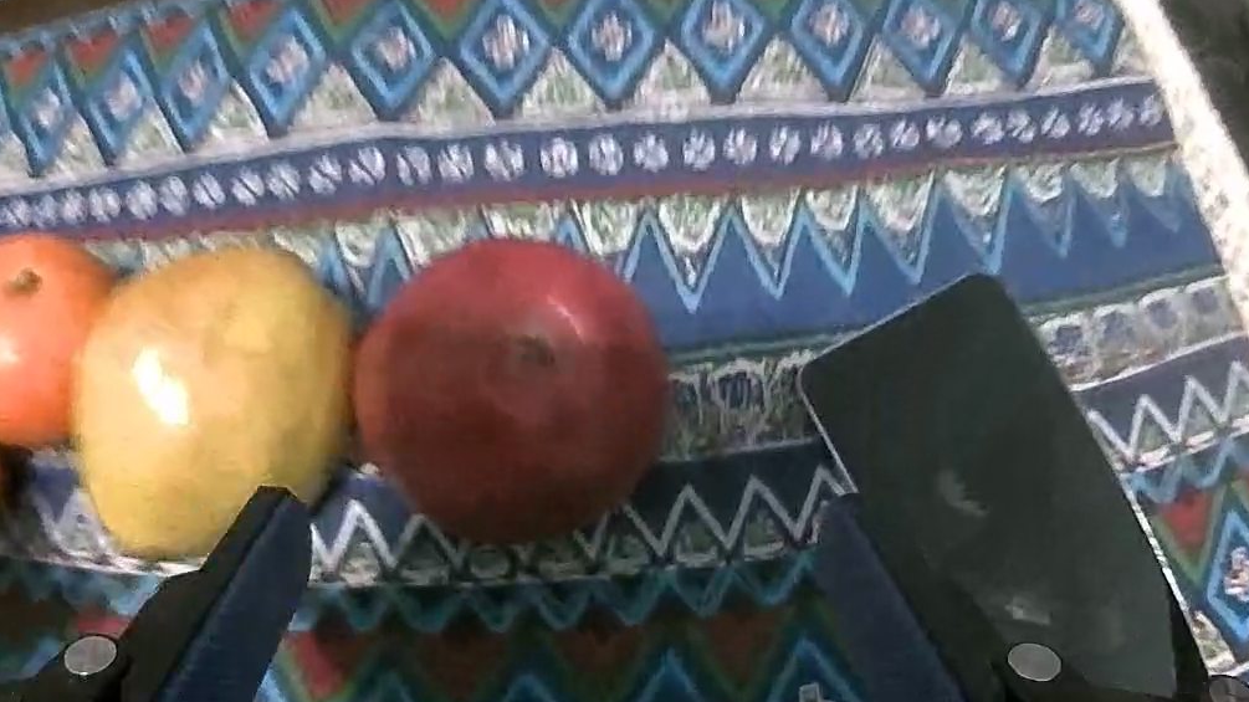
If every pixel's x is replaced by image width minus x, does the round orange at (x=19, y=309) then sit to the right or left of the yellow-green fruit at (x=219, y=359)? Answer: Right
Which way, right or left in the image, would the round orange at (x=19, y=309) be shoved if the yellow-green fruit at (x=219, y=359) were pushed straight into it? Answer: Left
